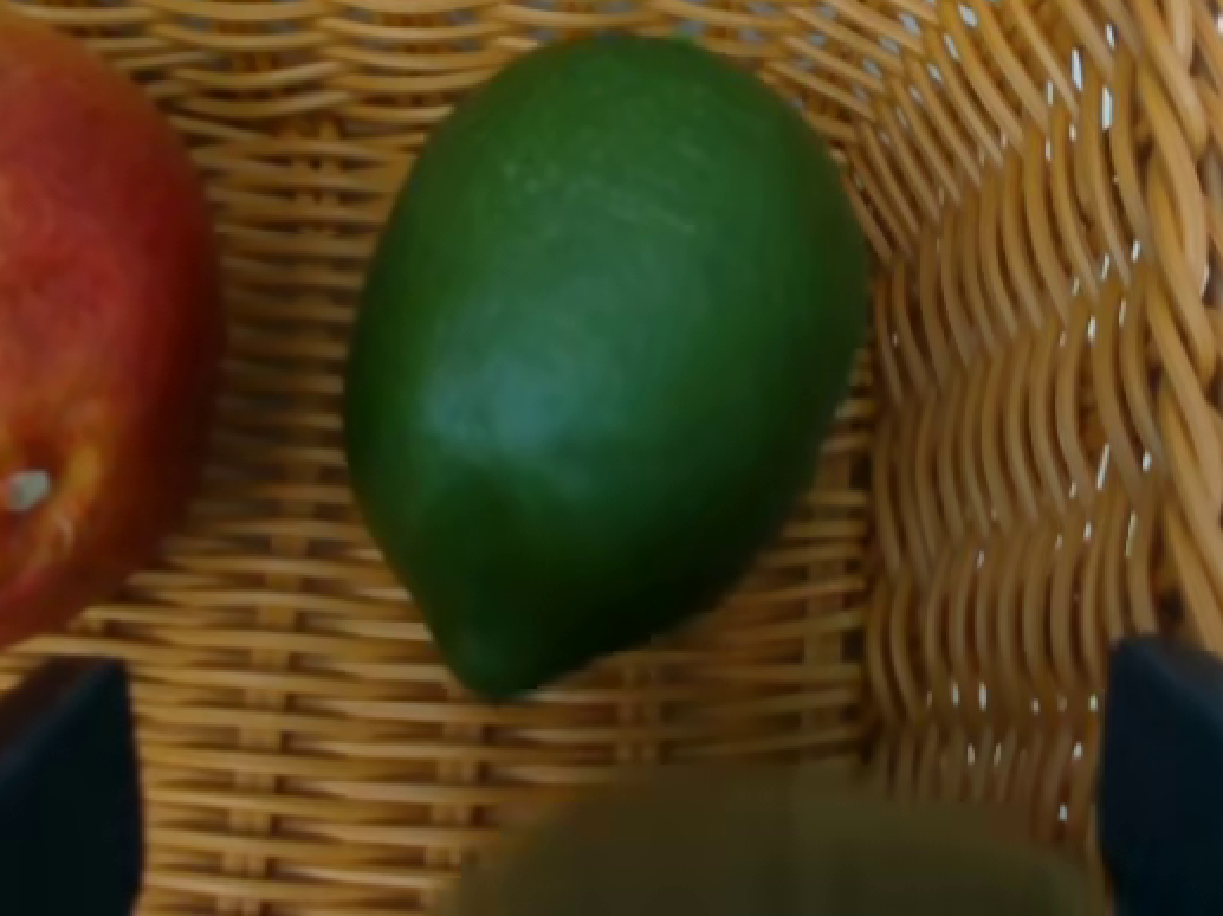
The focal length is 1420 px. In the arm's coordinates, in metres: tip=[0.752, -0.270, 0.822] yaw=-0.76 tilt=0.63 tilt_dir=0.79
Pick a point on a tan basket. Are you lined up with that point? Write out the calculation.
Tan basket: pixel (1008, 27)
Spot straight below the gripper: (599, 718)
Offset right in the image ≈ 0.050 m
Offset up in the image ≈ 0.081 m
Image right, in the arm's axes = (cos(yaw), sin(yaw)) = (cos(-0.76), sin(-0.76)) = (0.725, -0.689)
Image up, in the arm's axes = (-sin(yaw), cos(yaw)) = (0.689, 0.725)
Move = offset right × image right + offset up × image up = 0.050 × (0.725, -0.689) + 0.081 × (0.689, 0.725) = (0.092, 0.024) m
Target = tip + move = (0.752, -0.270) + (0.092, 0.024) = (0.844, -0.246) m
Distance to move = √(0.092² + 0.024²) = 0.095 m
Lined up (within 0.02 m)? 0.095 ≥ 0.02, so no
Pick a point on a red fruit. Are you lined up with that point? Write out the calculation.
Red fruit: pixel (20, 313)
Spot straight below the gripper: (599, 718)
Offset right in the image ≈ -0.056 m
Offset up in the image ≈ 0.038 m
Image right, in the arm's axes = (cos(yaw), sin(yaw)) = (cos(-0.76), sin(-0.76)) = (0.725, -0.689)
Image up, in the arm's axes = (-sin(yaw), cos(yaw)) = (0.689, 0.725)
Move = offset right × image right + offset up × image up = -0.056 × (0.725, -0.689) + 0.038 × (0.689, 0.725) = (-0.014, 0.066) m
Target = tip + move = (0.752, -0.270) + (-0.014, 0.066) = (0.738, -0.204) m
Distance to move = √((-0.014)² + 0.066²) = 0.067 m
Lined up (within 0.02 m)? 0.067 ≥ 0.02, so no
